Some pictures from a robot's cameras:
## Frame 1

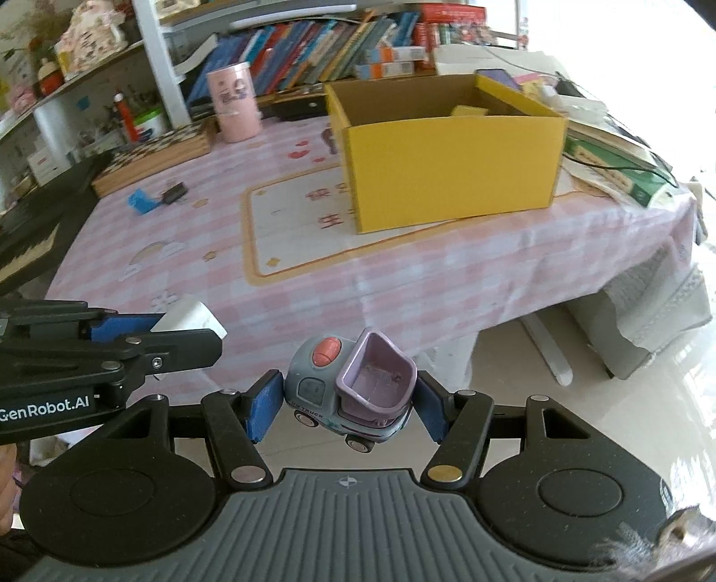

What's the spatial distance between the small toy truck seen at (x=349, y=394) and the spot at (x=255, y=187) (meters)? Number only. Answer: 0.403
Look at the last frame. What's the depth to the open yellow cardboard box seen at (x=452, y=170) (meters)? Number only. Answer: 0.292
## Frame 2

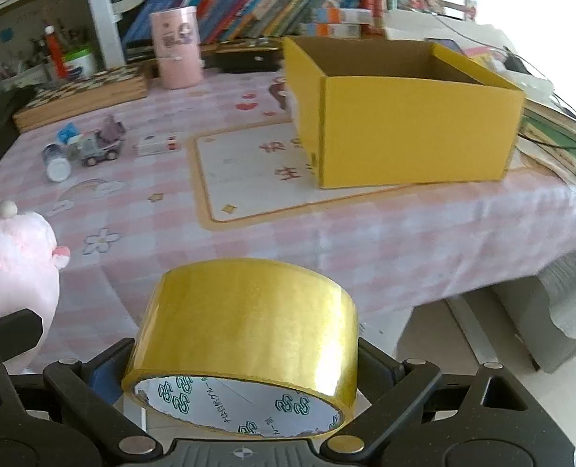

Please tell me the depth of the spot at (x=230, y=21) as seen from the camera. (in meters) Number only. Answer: 0.746
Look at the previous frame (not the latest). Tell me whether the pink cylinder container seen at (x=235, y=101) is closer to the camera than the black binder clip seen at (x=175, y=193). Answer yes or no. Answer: no
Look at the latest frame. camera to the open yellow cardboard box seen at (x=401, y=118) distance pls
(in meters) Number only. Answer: 0.307
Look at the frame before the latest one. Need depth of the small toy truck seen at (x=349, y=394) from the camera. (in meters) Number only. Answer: 0.114
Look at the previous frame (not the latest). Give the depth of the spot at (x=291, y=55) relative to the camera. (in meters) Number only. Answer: 0.665
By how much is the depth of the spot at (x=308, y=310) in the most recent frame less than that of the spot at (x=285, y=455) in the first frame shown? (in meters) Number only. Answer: 0.807
